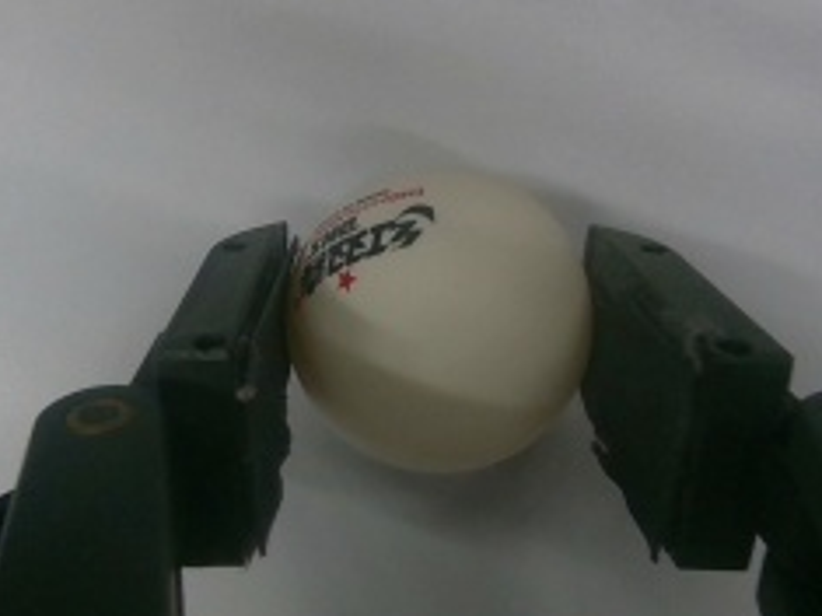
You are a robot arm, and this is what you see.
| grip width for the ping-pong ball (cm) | 3 |
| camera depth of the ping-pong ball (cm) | 7 |
